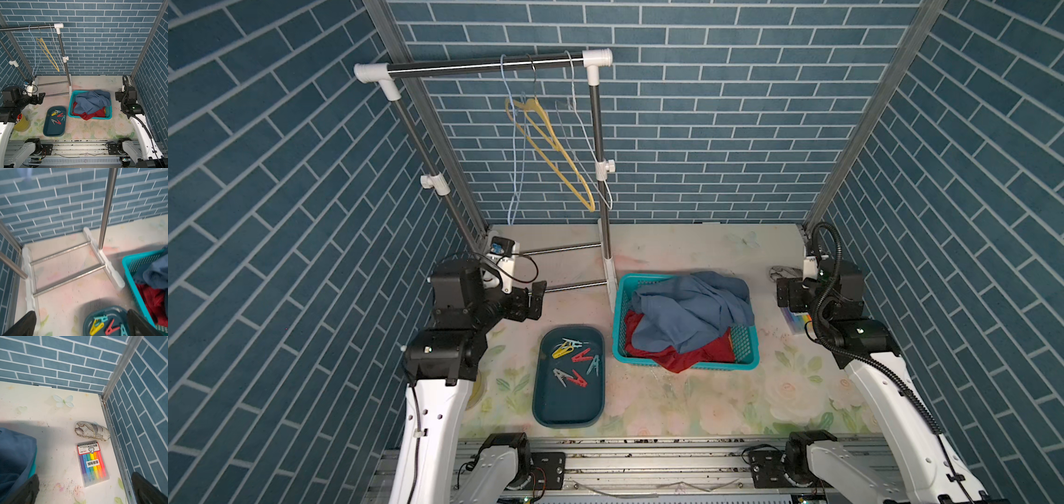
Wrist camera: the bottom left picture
lens-to-point at (45, 389) distance - 20.0 inches
lens-to-highlighter pack at (92, 462) distance - 13.9 inches
lens-to-patterned case at (91, 430) distance - 15.7 inches
lens-to-point at (120, 458) distance - 16.7 inches
lens-to-point at (49, 408) distance - 17.7 inches
lens-to-point at (61, 343) distance - 15.4 inches
depth at the point at (144, 412) - 13.5 inches
straight-line distance the highlighter pack at (92, 462) to the point at (49, 408) - 11.5 inches
